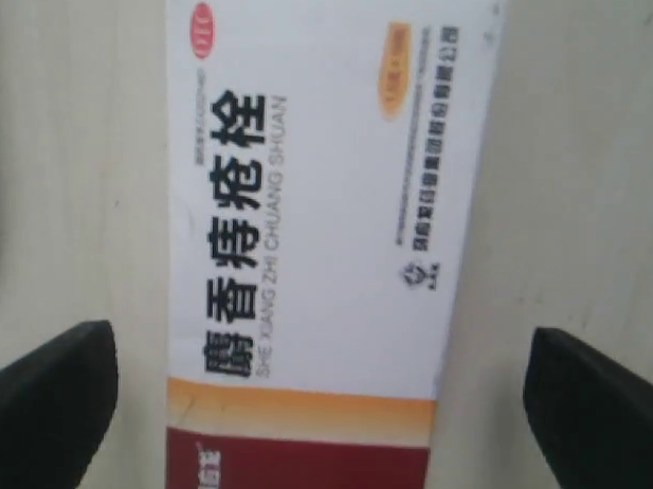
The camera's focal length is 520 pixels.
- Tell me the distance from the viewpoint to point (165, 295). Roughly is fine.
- 14 cm
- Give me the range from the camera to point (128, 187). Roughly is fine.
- 13 cm
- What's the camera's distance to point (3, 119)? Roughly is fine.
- 12 cm
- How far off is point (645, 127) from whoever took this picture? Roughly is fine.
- 12 cm
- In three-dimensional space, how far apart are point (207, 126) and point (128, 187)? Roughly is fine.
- 4 cm
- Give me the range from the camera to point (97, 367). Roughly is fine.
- 11 cm
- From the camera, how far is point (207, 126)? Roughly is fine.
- 10 cm
